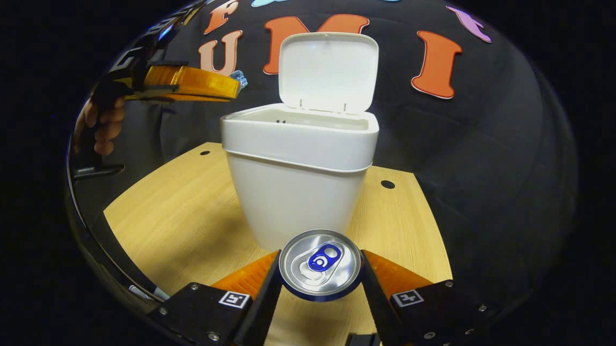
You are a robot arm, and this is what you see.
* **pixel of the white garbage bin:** (296, 166)
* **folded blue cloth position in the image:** folded blue cloth not visible
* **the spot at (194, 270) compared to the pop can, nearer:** the pop can
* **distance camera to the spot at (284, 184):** 18.9 cm
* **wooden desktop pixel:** (188, 214)
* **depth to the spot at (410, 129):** 47.9 cm
